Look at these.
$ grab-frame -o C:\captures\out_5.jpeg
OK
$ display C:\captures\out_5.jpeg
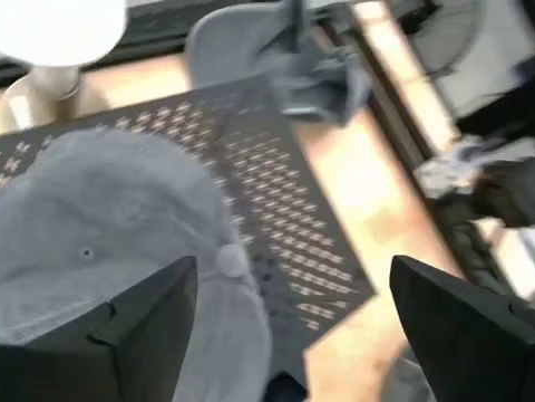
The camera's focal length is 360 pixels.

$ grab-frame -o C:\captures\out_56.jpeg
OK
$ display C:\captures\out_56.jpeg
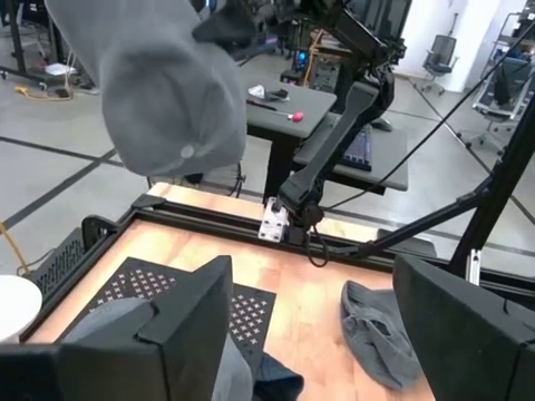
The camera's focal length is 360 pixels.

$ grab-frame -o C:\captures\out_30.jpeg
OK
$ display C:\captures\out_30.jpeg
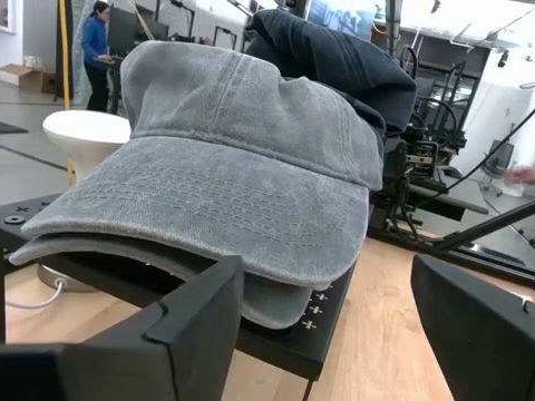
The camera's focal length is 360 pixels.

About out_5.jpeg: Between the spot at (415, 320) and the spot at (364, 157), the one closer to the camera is the spot at (415, 320).
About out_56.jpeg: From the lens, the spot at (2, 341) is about 36 centimetres away.
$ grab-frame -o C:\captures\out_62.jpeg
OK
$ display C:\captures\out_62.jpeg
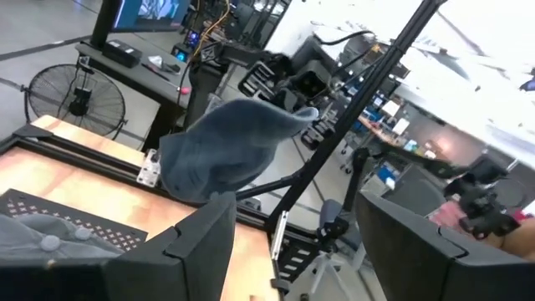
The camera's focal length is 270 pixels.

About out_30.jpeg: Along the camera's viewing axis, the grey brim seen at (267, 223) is 14 centimetres out.
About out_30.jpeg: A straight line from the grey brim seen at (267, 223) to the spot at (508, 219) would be 69 centimetres long.
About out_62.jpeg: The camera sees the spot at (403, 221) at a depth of 8 centimetres.
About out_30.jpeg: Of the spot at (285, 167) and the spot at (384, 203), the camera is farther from the spot at (384, 203).
